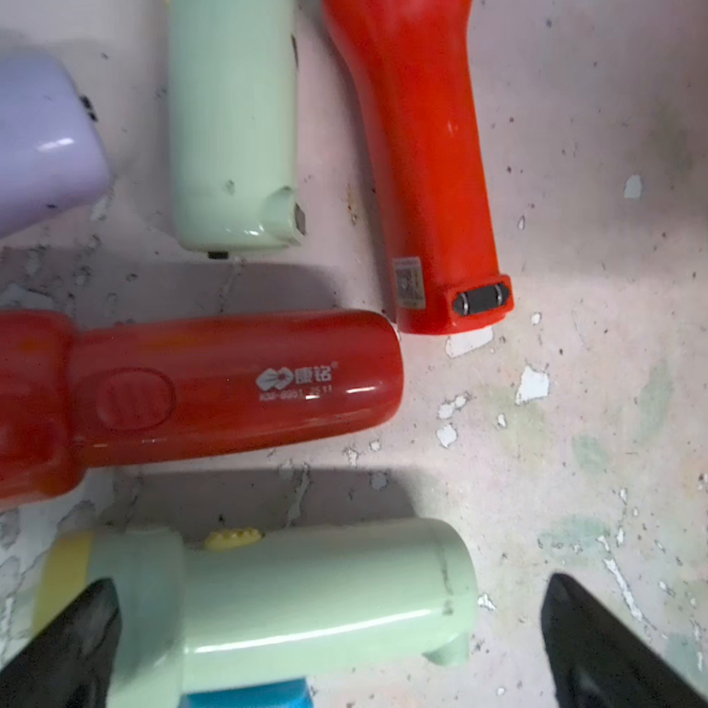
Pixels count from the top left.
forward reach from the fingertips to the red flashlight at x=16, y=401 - 2.1cm.
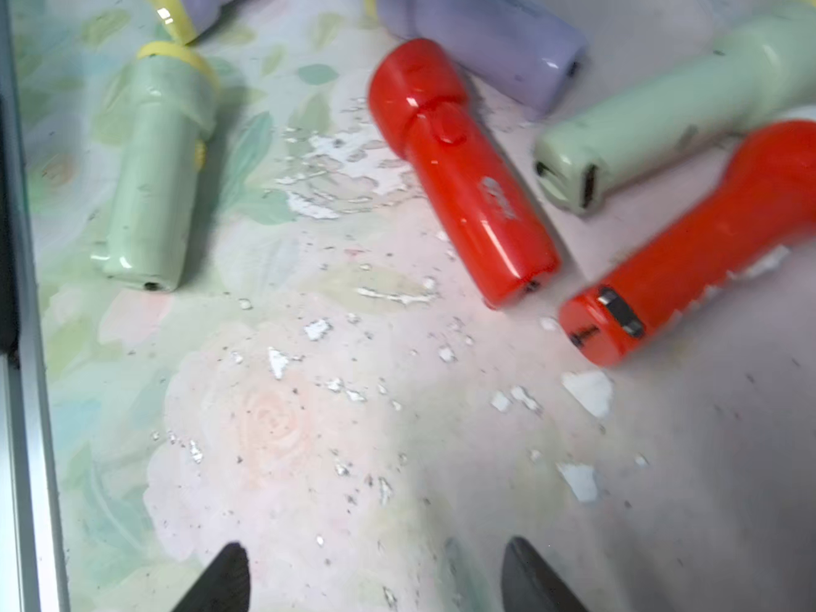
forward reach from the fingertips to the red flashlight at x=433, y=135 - 13.5cm.
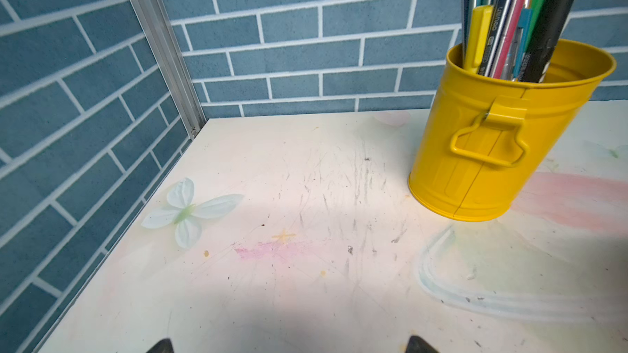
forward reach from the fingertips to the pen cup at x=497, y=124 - 10.1cm.
